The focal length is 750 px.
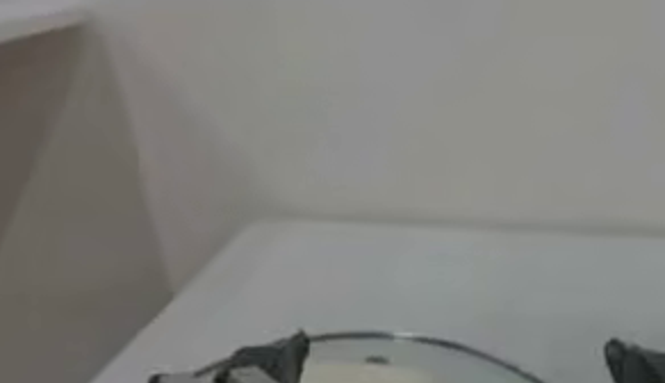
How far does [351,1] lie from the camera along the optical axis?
2.156 feet

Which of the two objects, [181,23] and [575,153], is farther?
[181,23]

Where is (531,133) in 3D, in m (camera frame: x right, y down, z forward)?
(0.177, -0.051, 0.648)

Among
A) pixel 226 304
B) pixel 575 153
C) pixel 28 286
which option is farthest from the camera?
pixel 28 286

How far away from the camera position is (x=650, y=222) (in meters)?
0.641

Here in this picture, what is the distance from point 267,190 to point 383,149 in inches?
4.88

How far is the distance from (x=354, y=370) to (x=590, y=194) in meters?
0.363

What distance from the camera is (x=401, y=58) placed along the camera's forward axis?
2.167 feet

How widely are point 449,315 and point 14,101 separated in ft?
1.633

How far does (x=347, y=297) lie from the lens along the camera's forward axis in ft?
1.903

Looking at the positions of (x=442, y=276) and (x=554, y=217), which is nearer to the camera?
(x=442, y=276)

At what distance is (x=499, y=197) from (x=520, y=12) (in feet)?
0.543

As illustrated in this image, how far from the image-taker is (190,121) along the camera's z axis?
0.738 m

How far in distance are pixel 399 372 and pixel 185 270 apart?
46.0cm

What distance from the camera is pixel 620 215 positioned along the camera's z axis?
0.647 meters

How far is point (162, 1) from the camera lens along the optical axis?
0.706 meters

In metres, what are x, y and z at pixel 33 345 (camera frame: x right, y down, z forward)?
(-0.327, 0.169, 0.881)

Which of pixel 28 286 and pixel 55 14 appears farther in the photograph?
pixel 28 286

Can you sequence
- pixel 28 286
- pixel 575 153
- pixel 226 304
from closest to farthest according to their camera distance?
pixel 226 304
pixel 575 153
pixel 28 286

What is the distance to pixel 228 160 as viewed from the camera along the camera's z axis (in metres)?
0.739

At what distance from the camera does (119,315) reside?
835 mm

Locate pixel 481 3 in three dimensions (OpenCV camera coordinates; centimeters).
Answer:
(12.8, -16.0, 62.6)

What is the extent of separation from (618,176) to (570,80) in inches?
3.77
